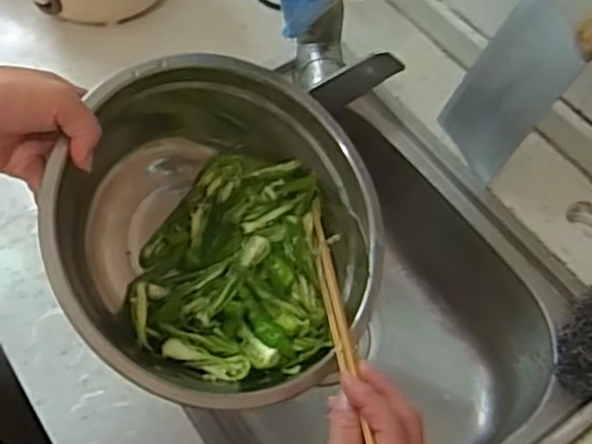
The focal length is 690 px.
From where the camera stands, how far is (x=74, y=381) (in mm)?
576

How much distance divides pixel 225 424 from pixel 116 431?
8.7cm

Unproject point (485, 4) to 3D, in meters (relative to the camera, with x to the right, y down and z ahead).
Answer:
(0.197, -0.226, 0.722)

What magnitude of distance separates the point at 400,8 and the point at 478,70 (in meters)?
0.15

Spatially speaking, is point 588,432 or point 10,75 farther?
point 588,432

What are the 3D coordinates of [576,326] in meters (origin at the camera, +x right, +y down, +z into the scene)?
(0.232, 0.087, 0.574)

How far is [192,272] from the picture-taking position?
0.53m

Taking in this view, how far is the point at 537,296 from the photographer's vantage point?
616 mm

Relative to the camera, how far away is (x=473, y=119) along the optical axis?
28.69 inches

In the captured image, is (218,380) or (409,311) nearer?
(218,380)

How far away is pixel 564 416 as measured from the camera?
56.9cm

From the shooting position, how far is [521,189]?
0.68 m

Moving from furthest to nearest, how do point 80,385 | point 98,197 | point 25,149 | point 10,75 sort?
point 80,385 > point 98,197 > point 25,149 > point 10,75

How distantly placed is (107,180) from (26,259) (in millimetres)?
171

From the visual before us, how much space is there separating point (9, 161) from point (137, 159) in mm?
104

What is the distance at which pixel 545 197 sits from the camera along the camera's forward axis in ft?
2.21

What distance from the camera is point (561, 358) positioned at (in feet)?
1.91

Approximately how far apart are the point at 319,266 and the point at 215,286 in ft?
0.27

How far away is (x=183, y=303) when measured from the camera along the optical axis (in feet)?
1.67

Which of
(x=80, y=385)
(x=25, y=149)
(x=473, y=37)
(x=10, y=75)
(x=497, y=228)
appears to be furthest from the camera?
(x=473, y=37)

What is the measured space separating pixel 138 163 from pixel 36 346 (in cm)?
19.1

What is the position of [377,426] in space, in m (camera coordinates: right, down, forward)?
(0.050, 0.125, 0.425)
